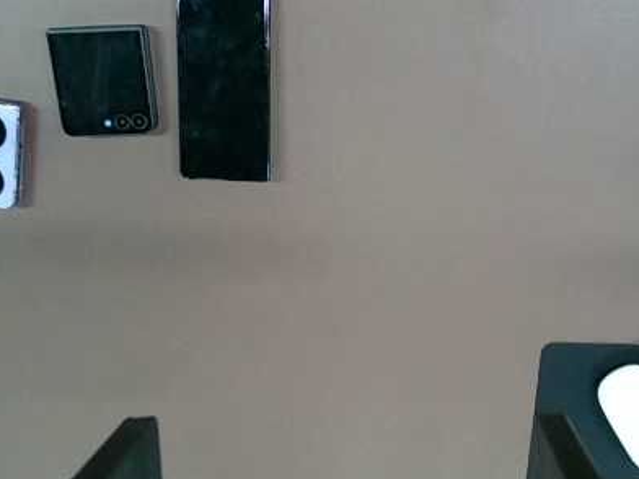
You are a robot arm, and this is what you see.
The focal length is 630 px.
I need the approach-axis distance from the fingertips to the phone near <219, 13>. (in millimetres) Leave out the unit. 337
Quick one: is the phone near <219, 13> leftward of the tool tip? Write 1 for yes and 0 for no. 1
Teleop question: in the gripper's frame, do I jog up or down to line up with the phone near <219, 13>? up
